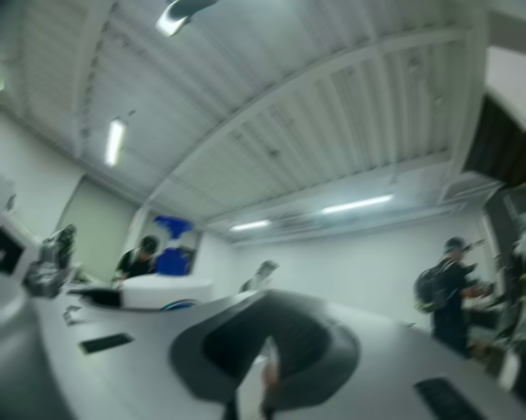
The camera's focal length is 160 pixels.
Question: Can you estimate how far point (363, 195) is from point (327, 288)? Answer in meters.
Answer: 2.19 meters

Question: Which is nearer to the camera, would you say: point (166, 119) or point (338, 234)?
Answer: point (166, 119)

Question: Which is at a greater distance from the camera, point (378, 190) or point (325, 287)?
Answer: point (325, 287)

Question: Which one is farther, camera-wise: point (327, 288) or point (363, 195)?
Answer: point (327, 288)

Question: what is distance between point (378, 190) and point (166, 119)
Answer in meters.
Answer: 3.50 meters

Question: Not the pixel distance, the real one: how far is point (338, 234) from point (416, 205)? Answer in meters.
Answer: 1.97 meters

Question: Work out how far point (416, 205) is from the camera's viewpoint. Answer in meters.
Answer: 2.49 meters

